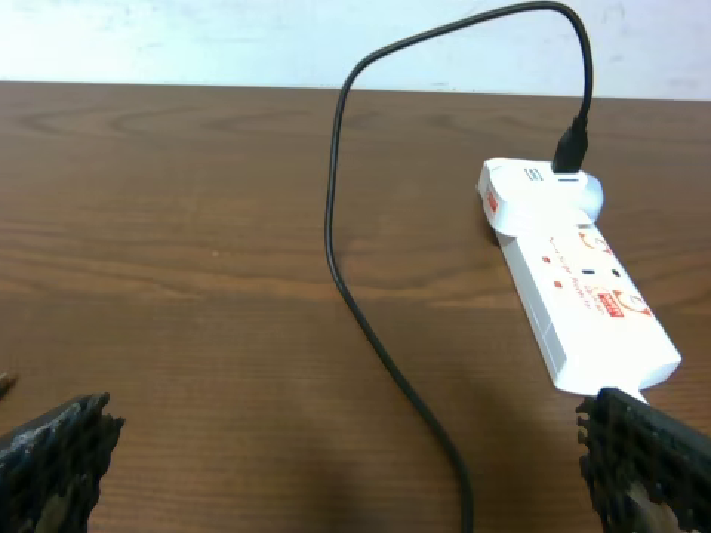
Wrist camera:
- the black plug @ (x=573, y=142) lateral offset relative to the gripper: Right 5.7 inches
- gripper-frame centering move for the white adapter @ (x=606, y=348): Right 5.2 inches, down 2.5 inches
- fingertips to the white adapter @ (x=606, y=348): 7.6 inches
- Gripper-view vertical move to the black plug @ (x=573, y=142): Up
